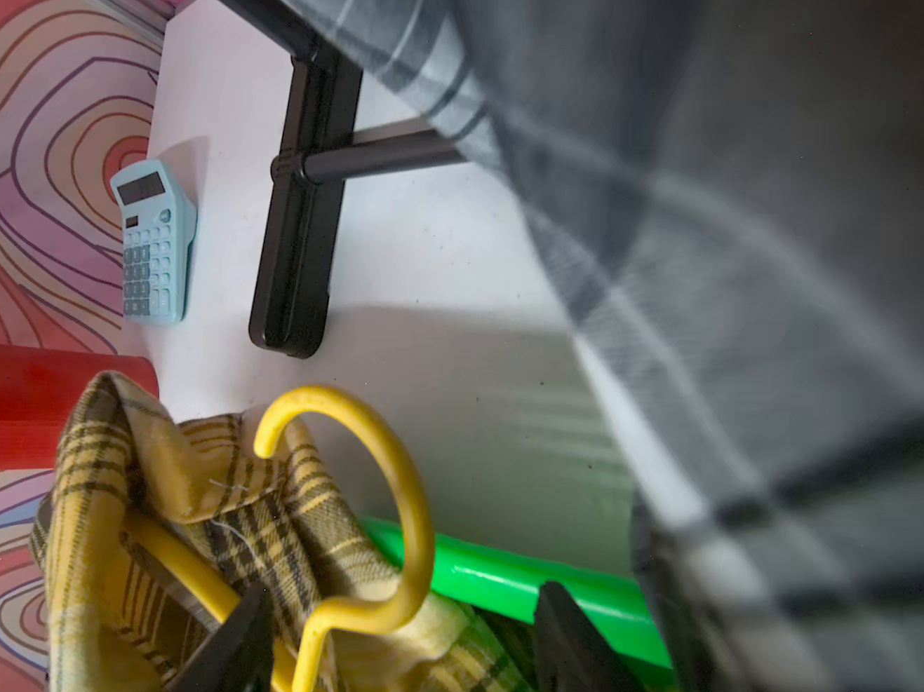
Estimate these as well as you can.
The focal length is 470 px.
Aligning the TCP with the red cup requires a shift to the left.
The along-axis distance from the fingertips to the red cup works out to 0.246 m.
